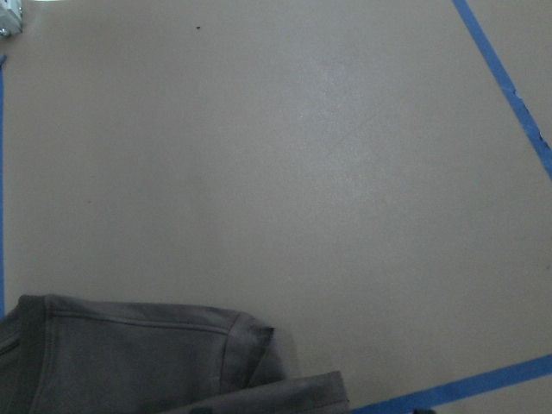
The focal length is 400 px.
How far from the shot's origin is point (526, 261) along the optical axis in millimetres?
254

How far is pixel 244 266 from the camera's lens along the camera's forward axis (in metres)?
0.274

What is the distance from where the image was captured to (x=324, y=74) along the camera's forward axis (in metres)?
0.320

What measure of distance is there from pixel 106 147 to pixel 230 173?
0.106 m

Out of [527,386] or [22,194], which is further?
[22,194]

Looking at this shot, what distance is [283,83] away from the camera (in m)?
0.322

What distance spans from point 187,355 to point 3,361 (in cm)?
12.9

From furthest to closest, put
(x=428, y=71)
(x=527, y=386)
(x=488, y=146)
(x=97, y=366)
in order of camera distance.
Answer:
(x=428, y=71), (x=488, y=146), (x=97, y=366), (x=527, y=386)

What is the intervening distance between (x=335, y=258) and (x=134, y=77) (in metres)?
0.229

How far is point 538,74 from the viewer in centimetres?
29.9

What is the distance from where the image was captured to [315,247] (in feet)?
0.896

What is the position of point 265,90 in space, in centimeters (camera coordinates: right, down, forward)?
(-1.0, -9.3, 32.1)

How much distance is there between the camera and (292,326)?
0.257 m

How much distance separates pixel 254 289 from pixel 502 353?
0.156m

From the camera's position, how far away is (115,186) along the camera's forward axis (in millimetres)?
307

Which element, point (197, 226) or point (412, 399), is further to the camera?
point (197, 226)

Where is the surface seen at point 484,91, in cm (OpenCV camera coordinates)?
(15.5, -8.6, 29.9)

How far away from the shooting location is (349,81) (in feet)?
1.034

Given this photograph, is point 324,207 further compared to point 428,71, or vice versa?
point 428,71

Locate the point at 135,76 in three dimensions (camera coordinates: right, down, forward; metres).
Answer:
(-0.121, -0.111, 0.341)

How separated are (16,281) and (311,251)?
0.215 m

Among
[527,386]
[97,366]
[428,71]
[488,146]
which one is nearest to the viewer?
[527,386]
